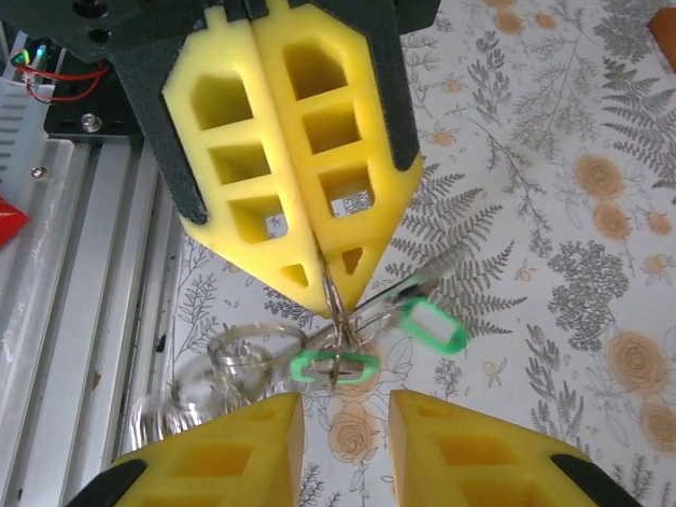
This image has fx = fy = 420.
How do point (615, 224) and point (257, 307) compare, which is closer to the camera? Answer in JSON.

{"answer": "point (257, 307)"}

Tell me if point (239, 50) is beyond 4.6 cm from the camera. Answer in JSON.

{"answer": true}

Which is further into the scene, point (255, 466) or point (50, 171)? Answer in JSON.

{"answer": "point (50, 171)"}

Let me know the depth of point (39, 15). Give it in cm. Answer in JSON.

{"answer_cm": 8.3}

